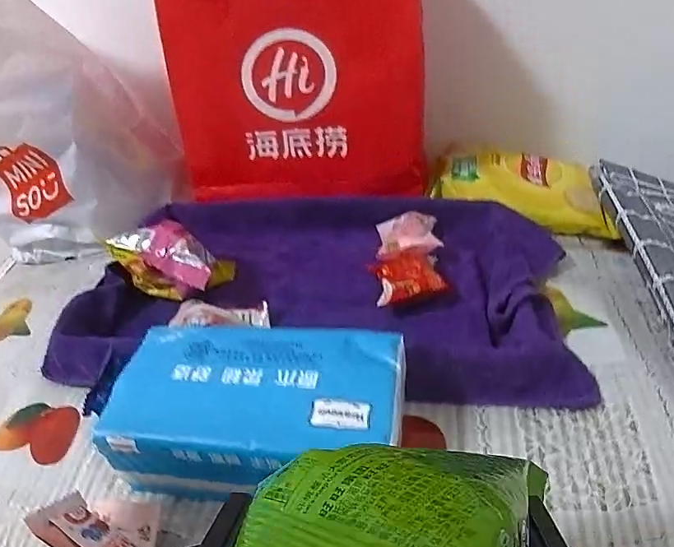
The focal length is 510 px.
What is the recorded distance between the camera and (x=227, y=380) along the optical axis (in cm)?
24.6

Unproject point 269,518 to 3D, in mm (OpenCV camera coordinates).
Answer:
(-13, 45, 85)

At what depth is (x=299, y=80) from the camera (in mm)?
421

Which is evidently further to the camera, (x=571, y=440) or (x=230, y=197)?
(x=230, y=197)

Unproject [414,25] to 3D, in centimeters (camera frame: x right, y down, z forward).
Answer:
(5.6, -20.5, 37.3)

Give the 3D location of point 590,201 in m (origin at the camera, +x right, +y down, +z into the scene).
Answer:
(0.244, -0.079, 0.450)

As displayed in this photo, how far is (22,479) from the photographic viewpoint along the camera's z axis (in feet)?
0.898

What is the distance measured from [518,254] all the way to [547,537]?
32.1 centimetres

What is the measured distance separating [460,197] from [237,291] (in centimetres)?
21.9

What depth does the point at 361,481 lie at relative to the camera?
0.279 feet

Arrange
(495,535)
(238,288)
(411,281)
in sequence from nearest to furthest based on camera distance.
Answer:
(495,535)
(411,281)
(238,288)

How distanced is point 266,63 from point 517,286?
0.924 ft

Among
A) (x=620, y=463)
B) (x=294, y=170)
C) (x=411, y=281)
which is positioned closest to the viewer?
(x=620, y=463)

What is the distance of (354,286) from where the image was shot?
402 mm

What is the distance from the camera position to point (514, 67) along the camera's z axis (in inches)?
19.47

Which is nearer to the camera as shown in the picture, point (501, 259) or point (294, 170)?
point (501, 259)

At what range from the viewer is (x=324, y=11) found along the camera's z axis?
1.251 feet

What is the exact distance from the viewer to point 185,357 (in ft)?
0.863

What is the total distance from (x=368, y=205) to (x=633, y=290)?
0.247 metres

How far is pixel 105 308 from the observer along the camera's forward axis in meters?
0.385

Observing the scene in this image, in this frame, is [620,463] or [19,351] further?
[19,351]

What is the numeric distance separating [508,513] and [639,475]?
0.217 m

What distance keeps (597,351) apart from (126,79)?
1.902 ft
